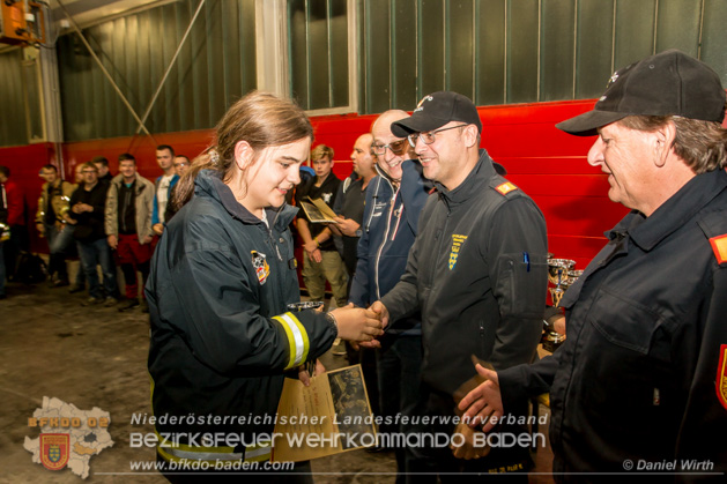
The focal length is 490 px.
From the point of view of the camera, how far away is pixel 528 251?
74.2 inches

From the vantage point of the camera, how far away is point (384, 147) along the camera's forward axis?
10.5ft

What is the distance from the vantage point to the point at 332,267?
17.7 ft

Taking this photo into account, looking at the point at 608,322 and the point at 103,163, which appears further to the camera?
the point at 103,163

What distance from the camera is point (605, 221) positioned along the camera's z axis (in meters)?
4.38

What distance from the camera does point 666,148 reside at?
1.23 metres

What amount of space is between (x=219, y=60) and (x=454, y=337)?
22.1 feet

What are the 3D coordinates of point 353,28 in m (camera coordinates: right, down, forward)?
(-0.13, -2.58, 5.95)

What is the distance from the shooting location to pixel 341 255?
5.29m

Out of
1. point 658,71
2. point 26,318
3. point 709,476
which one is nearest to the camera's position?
point 709,476

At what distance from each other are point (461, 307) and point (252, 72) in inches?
237

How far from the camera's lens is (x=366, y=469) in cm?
317

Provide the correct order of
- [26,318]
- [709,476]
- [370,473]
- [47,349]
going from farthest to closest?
[26,318] > [47,349] > [370,473] > [709,476]

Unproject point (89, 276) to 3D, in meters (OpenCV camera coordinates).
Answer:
(-4.00, 0.51, 7.21)

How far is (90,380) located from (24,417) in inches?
27.0

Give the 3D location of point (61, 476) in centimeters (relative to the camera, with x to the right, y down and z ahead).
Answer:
(-195, 151, 319)

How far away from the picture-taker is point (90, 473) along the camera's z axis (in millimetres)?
3199

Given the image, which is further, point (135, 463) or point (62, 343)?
point (62, 343)

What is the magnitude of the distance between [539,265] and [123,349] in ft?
16.0

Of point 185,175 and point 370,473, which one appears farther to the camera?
point 370,473

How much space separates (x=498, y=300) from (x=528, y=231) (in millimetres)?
293

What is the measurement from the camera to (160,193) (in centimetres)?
635

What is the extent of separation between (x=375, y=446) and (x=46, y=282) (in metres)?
7.86
